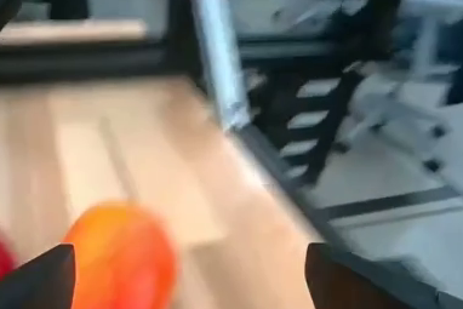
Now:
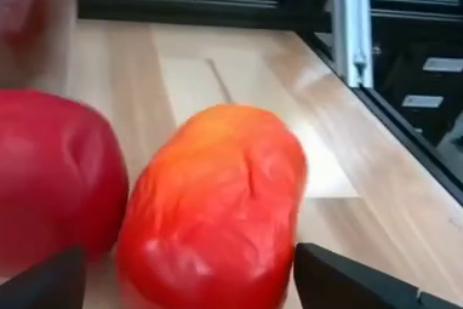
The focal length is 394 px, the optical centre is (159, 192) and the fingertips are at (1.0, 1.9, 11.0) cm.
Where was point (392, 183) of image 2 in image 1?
[253, 223]
